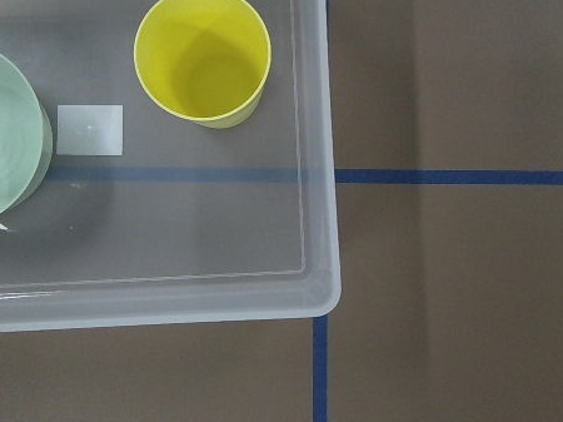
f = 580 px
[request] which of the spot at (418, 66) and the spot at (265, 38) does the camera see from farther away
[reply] spot at (418, 66)
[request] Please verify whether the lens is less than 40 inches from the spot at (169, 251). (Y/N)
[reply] Y
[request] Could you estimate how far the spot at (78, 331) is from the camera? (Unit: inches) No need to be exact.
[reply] 16
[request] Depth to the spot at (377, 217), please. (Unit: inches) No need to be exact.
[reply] 16
